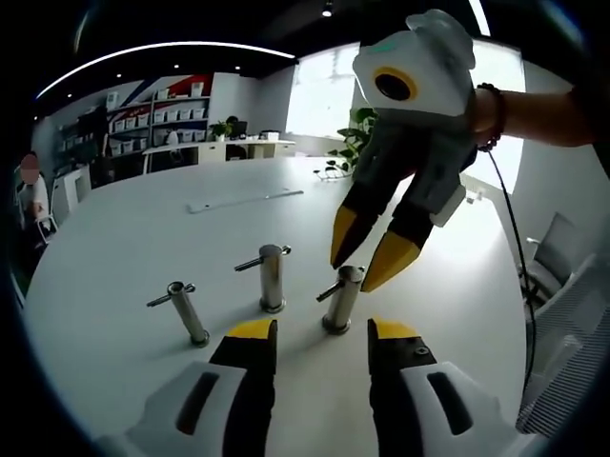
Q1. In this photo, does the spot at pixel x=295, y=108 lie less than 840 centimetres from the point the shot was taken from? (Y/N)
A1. Y

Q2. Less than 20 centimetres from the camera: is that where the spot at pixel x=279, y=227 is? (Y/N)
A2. N

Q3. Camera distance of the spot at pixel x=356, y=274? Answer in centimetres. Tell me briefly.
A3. The estimated depth of the spot at pixel x=356, y=274 from the camera is 14.3 centimetres.

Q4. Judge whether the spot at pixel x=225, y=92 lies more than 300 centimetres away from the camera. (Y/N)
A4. Y

